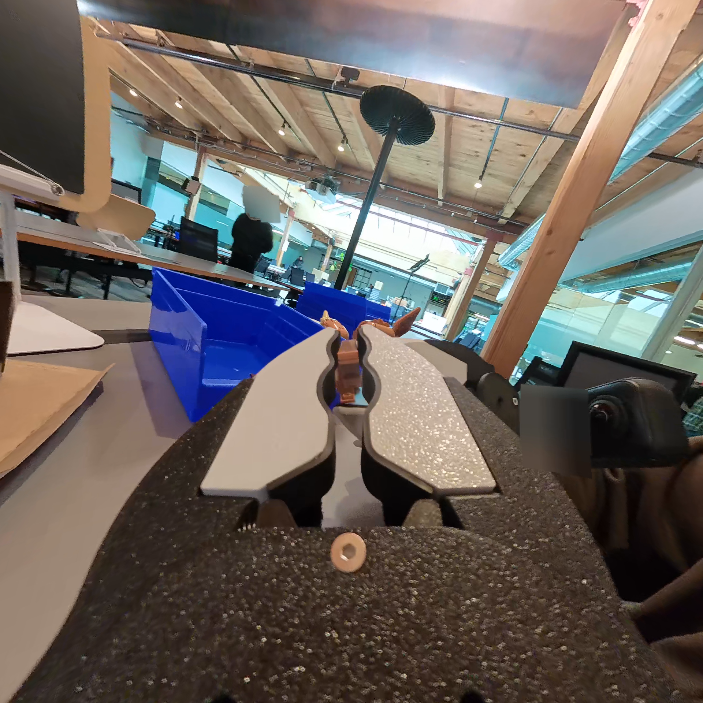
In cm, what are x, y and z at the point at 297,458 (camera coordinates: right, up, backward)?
(-1.3, -2.5, -7.0)

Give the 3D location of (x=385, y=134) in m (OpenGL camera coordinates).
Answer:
(0.186, 1.207, -1.640)

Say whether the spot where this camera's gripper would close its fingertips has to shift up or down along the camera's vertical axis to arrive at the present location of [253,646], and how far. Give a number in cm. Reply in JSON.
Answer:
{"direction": "down", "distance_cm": 5.0}

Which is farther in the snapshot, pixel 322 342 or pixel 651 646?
pixel 651 646

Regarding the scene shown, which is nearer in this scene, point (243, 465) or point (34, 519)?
point (243, 465)

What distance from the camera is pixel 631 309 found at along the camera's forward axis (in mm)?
3113

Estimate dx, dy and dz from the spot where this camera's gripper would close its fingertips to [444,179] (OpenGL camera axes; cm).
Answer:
(153.1, 281.8, -471.8)

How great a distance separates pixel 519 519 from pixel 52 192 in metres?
0.53

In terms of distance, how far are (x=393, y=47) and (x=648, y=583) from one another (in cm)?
269.7

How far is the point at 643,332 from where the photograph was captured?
2830mm

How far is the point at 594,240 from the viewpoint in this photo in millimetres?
4278

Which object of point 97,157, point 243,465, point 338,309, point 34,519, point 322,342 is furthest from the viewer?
point 338,309

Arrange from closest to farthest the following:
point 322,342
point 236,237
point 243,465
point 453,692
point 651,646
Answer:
point 453,692, point 243,465, point 322,342, point 651,646, point 236,237

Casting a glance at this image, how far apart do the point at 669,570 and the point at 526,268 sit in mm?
1624

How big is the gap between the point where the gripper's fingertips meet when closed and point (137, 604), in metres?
0.12

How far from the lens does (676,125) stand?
1.81 meters

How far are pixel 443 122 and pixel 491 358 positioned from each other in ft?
11.03

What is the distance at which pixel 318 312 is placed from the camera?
108.2cm

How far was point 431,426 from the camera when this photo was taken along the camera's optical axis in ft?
0.26

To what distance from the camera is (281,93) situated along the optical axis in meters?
4.26

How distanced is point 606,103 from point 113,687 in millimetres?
2295

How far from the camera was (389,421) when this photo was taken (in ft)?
0.26

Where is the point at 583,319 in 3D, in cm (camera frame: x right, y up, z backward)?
(301.0, 42.0, -382.7)

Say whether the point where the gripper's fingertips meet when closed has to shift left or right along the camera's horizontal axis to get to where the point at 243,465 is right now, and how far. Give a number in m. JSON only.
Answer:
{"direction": "left", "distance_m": 0.024}

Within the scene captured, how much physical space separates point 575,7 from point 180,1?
9.220ft

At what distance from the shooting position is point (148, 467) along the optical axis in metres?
0.22

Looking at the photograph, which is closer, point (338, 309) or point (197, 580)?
point (197, 580)
